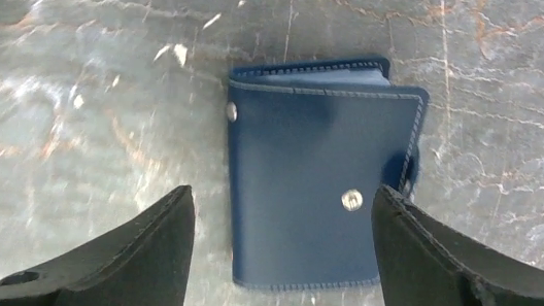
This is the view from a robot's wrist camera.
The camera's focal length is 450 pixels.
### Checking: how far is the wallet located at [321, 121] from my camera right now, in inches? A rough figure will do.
7 inches

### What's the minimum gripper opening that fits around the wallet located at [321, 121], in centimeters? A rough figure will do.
8 centimeters

